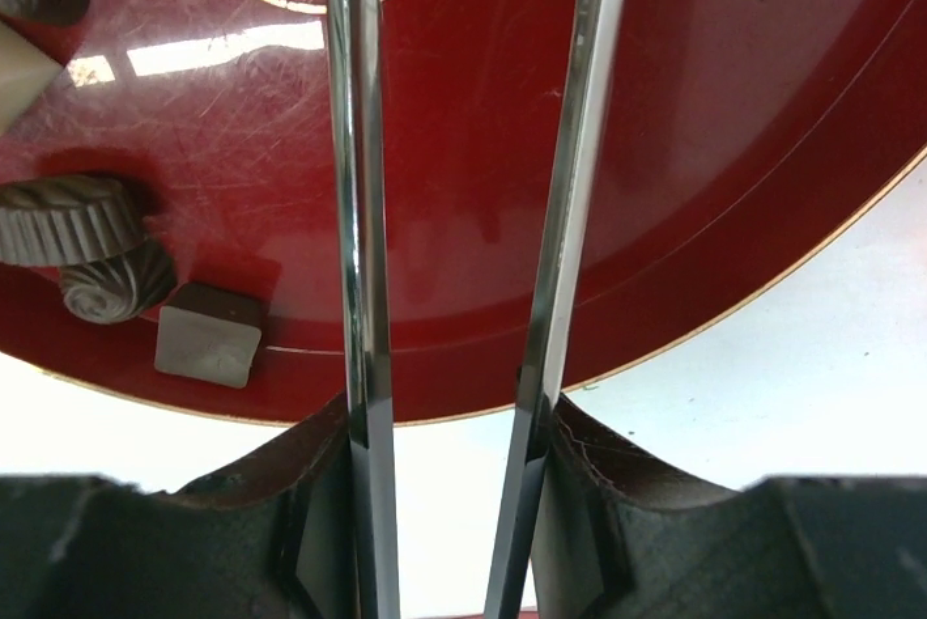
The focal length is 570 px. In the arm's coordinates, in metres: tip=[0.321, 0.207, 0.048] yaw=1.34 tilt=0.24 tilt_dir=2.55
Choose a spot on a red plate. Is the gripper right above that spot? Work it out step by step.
Red plate: pixel (787, 94)
Going straight down, the gripper lands at: (441, 292)
Gap right in the picture ≈ 0.091 m
Gap up in the picture ≈ 0.059 m
Picture right, in the arm's axes = (cos(yaw), sin(yaw)) = (cos(1.34), sin(1.34)) = (0.229, 0.973)
Picture up, in the arm's axes = (-sin(yaw), cos(yaw)) = (-0.973, 0.229)
Move = gap right × picture right + gap up × picture up = 0.091 × (0.229, 0.973) + 0.059 × (-0.973, 0.229) = (-0.037, 0.102) m
New position = tip + move = (0.321, 0.207) + (-0.037, 0.102) = (0.284, 0.309) m
Length of the move = √((-0.037)² + 0.102²) = 0.109 m
Lined up (within 0.02 m)? 0.109 ≥ 0.02, so no
